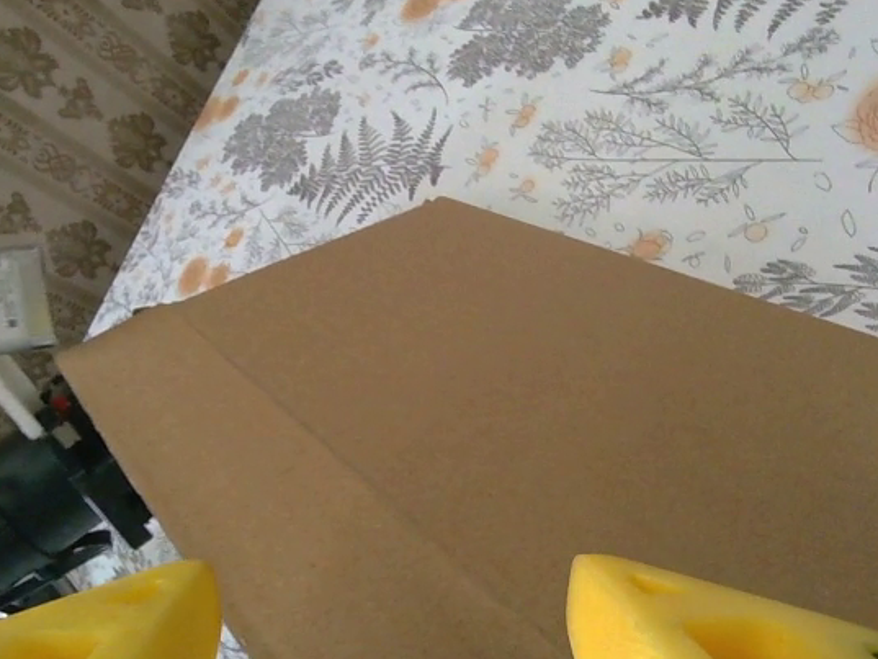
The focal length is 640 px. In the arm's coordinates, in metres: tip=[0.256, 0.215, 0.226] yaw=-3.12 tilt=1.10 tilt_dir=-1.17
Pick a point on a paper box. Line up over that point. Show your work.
Paper box: at (512, 378)
Spot straight below the gripper: (534, 620)
Gap right in the image: about -0.015 m
Gap up in the image: about 0.076 m
Image right, in the arm's axes = (cos(yaw), sin(yaw)) = (cos(-3.12), sin(-3.12)) = (-1.000, -0.022)
Image up, in the arm's axes = (-sin(yaw), cos(yaw)) = (0.022, -1.000)
Move = gap right * image right + gap up * image up = -0.015 * (-1.000, -0.022) + 0.076 * (0.022, -1.000) = (0.017, -0.076) m
New position = tip + move = (0.256, 0.215) + (0.017, -0.076) = (0.273, 0.139) m
Length of the move = sqrt(0.017^2 + (-0.076)^2) = 0.078 m
Lined up already (within 0.02 m)? 0.078 >= 0.02, so no
